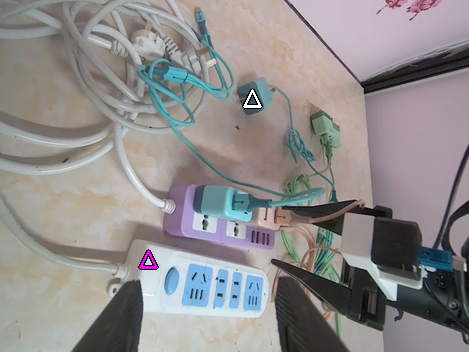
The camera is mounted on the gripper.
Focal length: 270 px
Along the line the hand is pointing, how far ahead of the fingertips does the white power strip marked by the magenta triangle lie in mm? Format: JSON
{"answer_mm": 102}
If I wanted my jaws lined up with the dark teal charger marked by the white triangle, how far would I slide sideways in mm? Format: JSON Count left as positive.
{"left_mm": -69}
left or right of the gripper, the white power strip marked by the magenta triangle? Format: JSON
{"answer": "left"}
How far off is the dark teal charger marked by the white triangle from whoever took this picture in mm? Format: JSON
{"answer_mm": 382}
